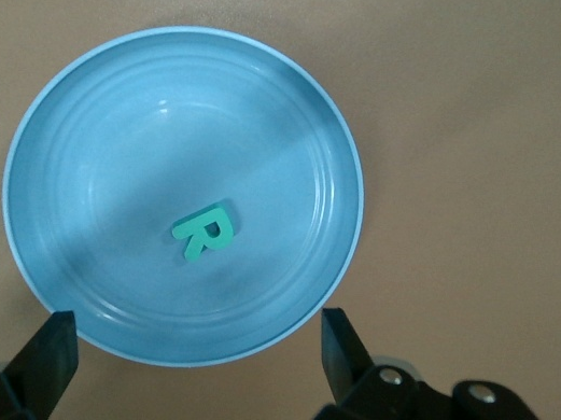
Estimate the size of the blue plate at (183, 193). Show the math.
Real size ≈ 19.5 cm
Opposite edges: (3, 196), (362, 196)
Apparent size = 362 - 3 = 359 px
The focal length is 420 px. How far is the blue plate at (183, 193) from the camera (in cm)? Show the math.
Depth = focal length × real size / apparent size = 420 × 19.5 / 359 = 22.8 cm
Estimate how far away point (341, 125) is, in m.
0.222
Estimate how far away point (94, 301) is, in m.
0.252
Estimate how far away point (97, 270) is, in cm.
25.3
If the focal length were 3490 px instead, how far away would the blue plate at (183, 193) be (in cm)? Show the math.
Depth = focal length × real size / apparent size = 3490 × 19.5 / 359 = 189.6 cm
